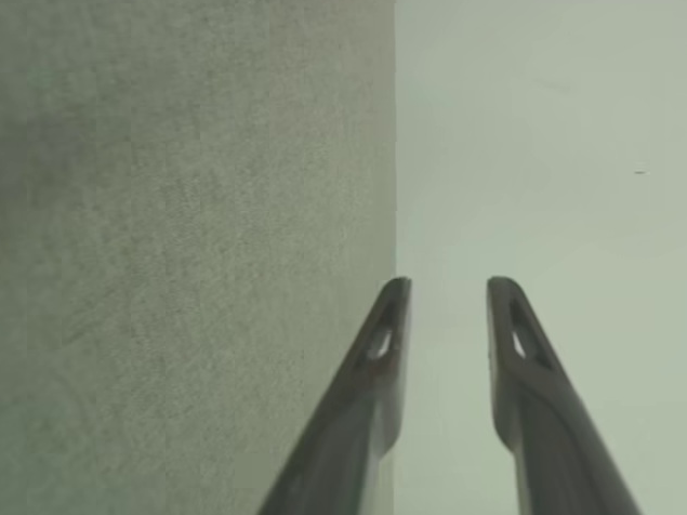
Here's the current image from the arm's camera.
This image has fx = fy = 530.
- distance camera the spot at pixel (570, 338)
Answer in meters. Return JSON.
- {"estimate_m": 0.655}
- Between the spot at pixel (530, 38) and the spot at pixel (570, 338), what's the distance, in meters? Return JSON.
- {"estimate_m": 0.381}
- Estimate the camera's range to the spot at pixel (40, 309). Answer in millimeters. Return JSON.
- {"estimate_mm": 114}
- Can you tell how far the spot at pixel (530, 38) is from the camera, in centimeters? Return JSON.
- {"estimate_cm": 48.8}
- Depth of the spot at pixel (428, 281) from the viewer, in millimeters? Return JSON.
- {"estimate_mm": 686}
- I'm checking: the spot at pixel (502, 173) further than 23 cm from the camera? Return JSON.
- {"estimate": true}
